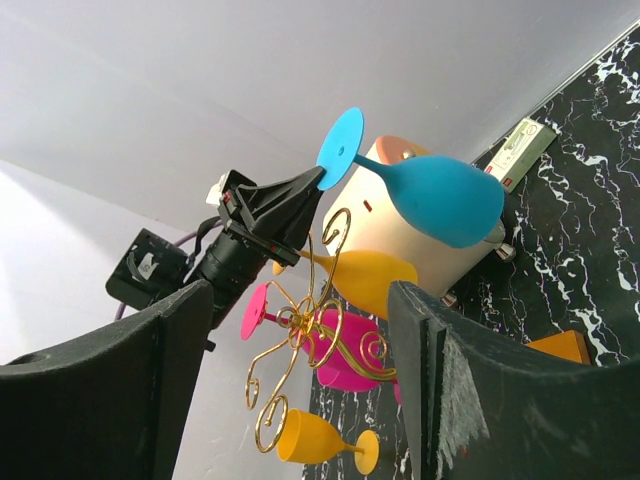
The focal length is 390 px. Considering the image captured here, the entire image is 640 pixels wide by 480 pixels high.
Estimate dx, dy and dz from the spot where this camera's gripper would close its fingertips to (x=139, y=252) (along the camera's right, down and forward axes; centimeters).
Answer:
(-16.1, -0.9, 21.5)

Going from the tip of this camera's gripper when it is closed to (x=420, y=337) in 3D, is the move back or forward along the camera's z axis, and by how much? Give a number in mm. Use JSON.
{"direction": "back", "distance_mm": 44}

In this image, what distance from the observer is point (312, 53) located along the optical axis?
0.69m

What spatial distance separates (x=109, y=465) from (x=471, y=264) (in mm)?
571

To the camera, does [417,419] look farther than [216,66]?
No

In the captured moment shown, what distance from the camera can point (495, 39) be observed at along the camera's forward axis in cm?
63.3

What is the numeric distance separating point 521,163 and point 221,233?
501 mm

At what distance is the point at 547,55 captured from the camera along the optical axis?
2.108 feet

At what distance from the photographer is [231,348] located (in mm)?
991

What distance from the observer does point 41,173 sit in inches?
37.90

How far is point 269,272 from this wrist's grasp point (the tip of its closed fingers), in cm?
102.8

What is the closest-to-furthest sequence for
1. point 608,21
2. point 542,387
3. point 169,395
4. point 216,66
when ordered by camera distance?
point 542,387, point 169,395, point 608,21, point 216,66

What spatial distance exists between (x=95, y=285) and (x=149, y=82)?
0.47 metres

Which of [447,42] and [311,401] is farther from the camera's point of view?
[311,401]

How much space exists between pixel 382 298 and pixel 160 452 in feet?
1.32

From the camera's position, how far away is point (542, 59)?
649 mm

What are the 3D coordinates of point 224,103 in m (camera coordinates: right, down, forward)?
(-0.191, -0.278, 0.779)

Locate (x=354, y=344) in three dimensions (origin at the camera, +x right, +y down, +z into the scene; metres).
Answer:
(0.044, 0.130, 0.508)

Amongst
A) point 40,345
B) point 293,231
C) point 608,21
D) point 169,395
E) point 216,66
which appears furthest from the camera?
point 40,345

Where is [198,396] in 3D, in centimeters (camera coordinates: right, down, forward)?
(-28.0, 35.0, 89.7)

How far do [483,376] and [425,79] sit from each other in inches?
28.51

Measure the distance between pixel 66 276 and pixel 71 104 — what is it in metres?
0.37

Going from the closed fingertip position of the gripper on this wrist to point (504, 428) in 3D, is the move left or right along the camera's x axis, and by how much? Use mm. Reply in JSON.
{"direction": "right", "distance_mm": 37}

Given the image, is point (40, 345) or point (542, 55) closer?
point (542, 55)

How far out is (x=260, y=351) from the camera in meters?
1.03

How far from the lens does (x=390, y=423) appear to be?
0.70 meters

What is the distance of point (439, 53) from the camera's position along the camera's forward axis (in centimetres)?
66.2
